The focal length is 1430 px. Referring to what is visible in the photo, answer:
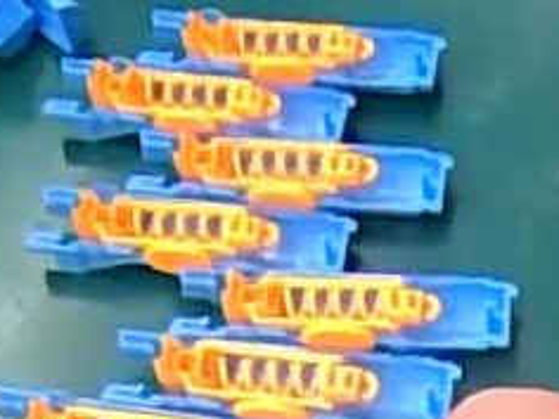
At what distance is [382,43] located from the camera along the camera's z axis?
0.374 m

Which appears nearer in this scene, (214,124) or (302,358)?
(302,358)

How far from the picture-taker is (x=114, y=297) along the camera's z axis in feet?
1.194

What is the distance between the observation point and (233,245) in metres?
0.343

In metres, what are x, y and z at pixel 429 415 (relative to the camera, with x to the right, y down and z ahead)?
(0.033, 0.046, 0.316)

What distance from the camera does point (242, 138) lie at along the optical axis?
36.3 centimetres

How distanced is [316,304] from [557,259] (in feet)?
0.197

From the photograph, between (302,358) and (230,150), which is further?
(230,150)

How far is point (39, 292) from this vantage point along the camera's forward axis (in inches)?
14.33

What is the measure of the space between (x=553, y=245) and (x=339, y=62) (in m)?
0.074

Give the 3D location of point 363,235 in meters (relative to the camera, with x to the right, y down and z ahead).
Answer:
(0.021, 0.006, 0.353)

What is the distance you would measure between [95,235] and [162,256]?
0.019 m

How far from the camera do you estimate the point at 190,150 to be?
0.360m

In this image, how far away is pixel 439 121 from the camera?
373mm

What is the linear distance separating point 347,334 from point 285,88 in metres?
0.079

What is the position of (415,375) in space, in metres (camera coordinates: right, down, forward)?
(0.031, 0.037, 0.320)

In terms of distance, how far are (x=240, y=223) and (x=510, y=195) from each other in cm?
6.8

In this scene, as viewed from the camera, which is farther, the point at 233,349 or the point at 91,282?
the point at 91,282

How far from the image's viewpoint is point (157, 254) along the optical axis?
0.344 meters

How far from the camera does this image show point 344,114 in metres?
0.370

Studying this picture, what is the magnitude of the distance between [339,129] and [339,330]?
0.065m
